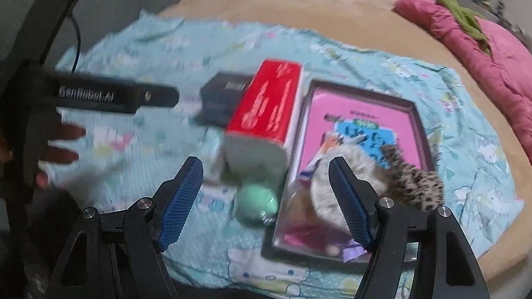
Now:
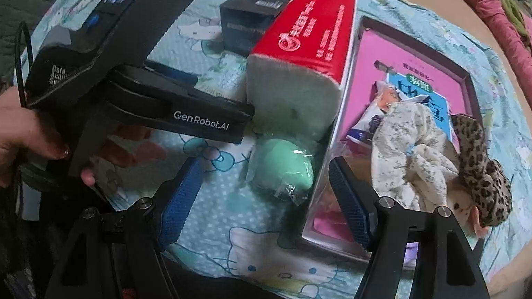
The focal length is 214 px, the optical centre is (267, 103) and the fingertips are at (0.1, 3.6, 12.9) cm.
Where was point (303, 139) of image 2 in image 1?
[269, 181]
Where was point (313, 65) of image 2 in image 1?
[265, 136]
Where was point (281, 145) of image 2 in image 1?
[254, 187]
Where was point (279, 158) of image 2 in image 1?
[253, 196]
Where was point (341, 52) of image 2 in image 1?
[286, 121]
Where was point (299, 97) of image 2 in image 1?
[261, 155]
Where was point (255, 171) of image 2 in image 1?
[238, 207]
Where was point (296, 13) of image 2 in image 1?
[254, 95]
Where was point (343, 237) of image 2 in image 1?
[308, 246]
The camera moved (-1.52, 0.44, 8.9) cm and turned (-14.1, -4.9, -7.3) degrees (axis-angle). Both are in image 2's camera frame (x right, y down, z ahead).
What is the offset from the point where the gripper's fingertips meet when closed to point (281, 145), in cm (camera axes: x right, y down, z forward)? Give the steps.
In image 1: (254, 187)
Lens distortion: too large to triangulate
Depth by eye ≈ 17.2 cm
Right of the camera = (x − centre x) × depth / focal length = (281 − 267) × 17.2 / 214 = 1.1 cm
Down from the camera = (y − centre y) × depth / focal length = (145 − 103) × 17.2 / 214 = 3.4 cm
Offset = (right, down, depth) − fingertips = (1.1, 3.4, 17.2) − (0.1, 3.6, 12.9) = (1.0, -0.2, 4.3) cm
Between the fingers? no
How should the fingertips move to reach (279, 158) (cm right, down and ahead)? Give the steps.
In image 1: (253, 196)
Lens distortion: too large to triangulate
Depth by eye ≈ 16.1 cm
Right of the camera ≈ 0.9 cm
Down from the camera ≈ 4.3 cm
Offset = (right, down, depth) − fingertips = (0.9, 4.3, 16.1) − (0.1, 3.6, 12.9) = (0.8, 0.7, 3.2) cm
Between the fingers? no
